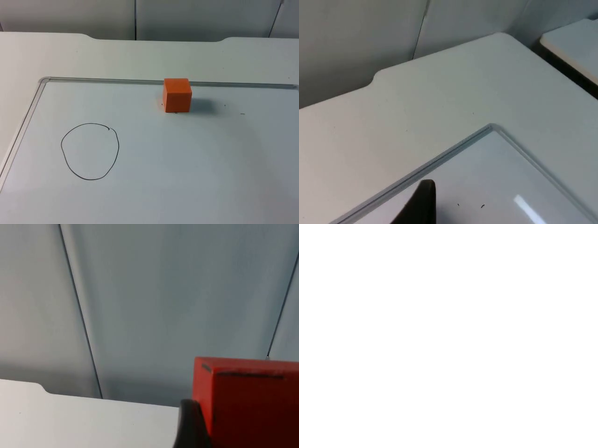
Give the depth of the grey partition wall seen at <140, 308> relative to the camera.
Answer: About 60 centimetres
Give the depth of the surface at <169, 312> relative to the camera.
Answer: About 59 centimetres
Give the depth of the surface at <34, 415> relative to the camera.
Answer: About 69 centimetres
